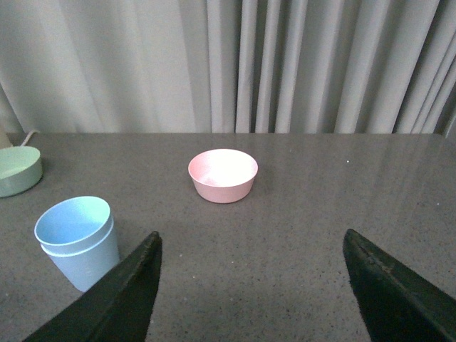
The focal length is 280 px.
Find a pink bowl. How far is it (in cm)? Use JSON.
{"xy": [222, 174], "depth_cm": 54.6}
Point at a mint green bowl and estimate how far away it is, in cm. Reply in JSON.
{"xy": [18, 174], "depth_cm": 49.3}
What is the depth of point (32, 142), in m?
0.678
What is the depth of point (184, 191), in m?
0.514
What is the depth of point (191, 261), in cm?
38.2
